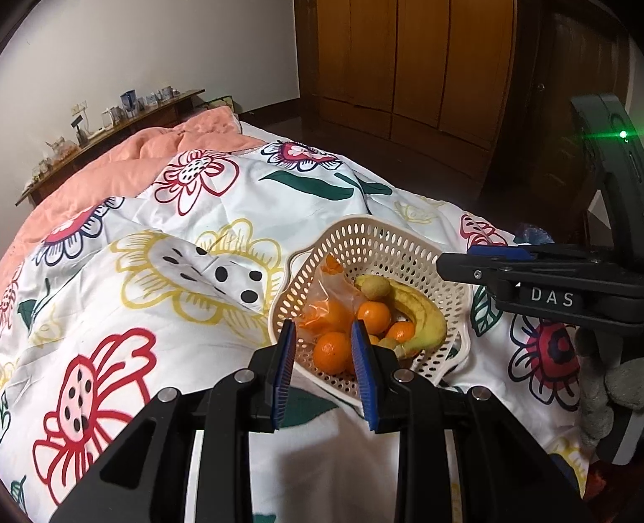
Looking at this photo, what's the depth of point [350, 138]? 2.04m
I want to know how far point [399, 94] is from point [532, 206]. 1.26m
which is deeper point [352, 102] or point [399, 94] Point [352, 102]
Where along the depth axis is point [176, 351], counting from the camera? 0.15m
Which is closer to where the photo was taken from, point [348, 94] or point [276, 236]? Point [276, 236]
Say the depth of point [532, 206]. 1.38m
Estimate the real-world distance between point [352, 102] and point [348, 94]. 0.08m
